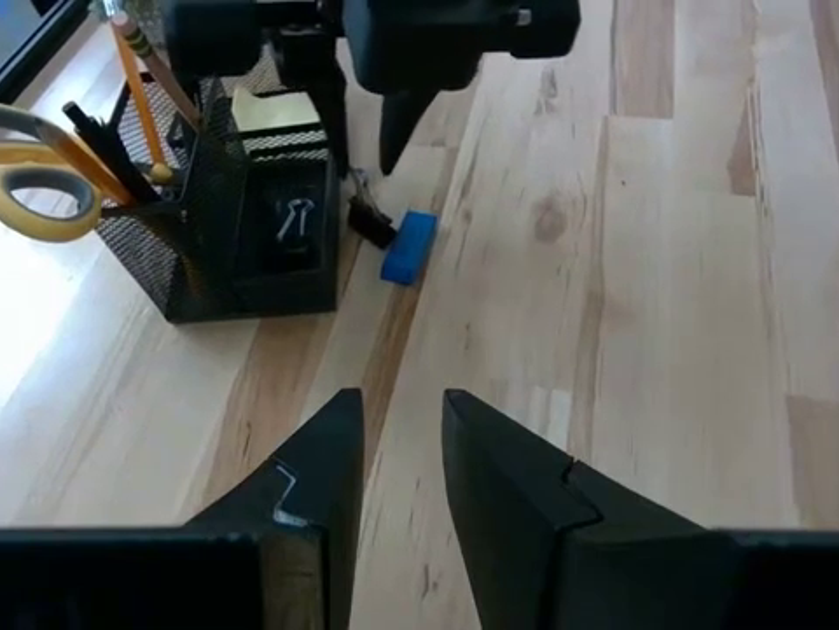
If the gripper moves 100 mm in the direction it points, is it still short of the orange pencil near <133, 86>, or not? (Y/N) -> Y.
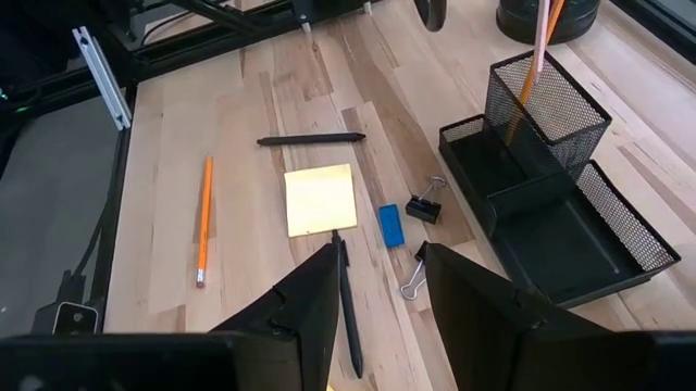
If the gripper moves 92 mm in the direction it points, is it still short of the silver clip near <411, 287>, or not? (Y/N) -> Y.
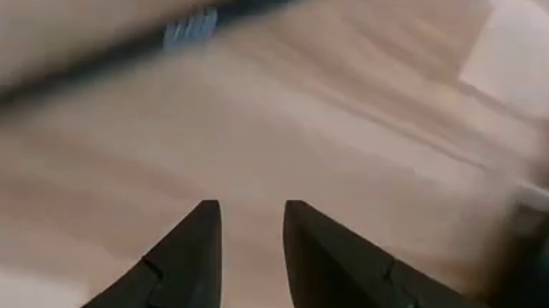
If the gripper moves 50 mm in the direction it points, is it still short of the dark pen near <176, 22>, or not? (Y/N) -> Y.
